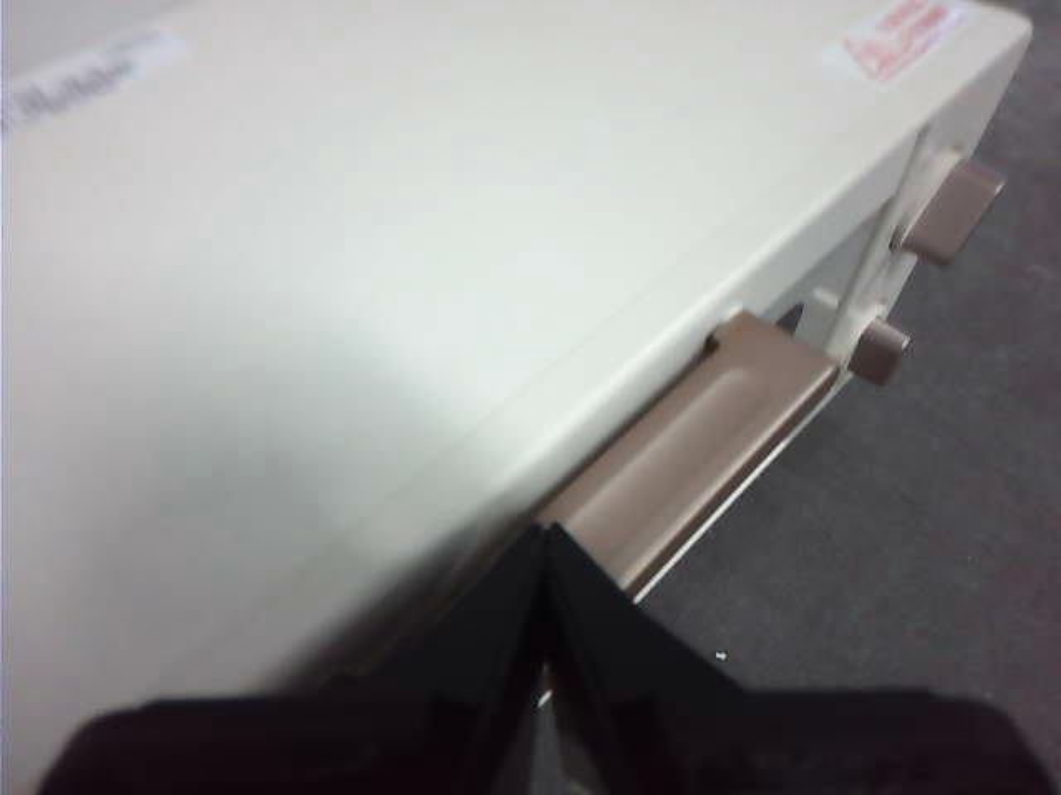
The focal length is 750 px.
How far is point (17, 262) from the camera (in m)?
0.183
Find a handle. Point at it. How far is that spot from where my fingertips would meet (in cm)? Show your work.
Where the fingertips would meet: pixel (549, 579), depth ≈ 12.3 cm
Handle: pixel (697, 449), depth ≈ 16.0 cm
Ahead = object depth - fingertip depth = 16.0 - 12.3 = 3.7 cm
Right of the fingertips ≈ 3.2 cm
Down from the fingertips ≈ -1.9 cm
Total distance = sqrt(ahead^2 + right^2 + down^2) = sqrt(3.7^2 + 3.2^2 + (-1.9)^2) = 5.2 cm
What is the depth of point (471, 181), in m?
0.194
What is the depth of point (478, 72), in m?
0.223
